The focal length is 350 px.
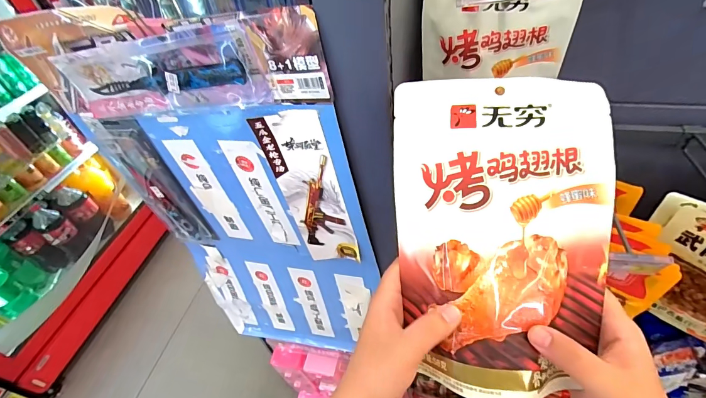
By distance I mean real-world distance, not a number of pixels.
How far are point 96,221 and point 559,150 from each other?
1.733 metres

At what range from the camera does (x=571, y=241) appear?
0.871 feet

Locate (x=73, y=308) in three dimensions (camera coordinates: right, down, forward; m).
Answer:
(-1.095, 0.425, 1.395)

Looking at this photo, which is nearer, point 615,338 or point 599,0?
point 615,338

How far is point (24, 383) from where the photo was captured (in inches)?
48.82

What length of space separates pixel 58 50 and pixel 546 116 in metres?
0.493

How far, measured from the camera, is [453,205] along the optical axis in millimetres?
273

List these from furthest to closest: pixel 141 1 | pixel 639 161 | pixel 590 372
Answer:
pixel 639 161 → pixel 141 1 → pixel 590 372

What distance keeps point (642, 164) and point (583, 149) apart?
51.4cm

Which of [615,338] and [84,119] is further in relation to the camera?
[84,119]

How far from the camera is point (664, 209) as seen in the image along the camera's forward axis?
522mm

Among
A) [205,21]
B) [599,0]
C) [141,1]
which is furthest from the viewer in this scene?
[599,0]

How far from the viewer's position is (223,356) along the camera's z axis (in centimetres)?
165.7

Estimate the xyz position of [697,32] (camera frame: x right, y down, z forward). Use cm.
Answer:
(50.6, -24.5, 50.0)

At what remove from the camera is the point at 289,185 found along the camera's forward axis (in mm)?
434

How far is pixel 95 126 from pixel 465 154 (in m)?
0.465

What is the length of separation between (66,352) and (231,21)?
1610 mm

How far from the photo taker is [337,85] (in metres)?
0.324

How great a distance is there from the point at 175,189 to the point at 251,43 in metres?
0.301

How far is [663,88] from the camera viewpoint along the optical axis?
1.820ft

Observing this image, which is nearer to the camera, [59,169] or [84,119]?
[84,119]

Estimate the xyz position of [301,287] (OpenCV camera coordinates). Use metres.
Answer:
(-0.092, 0.156, 0.630)

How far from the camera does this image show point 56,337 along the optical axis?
4.370ft
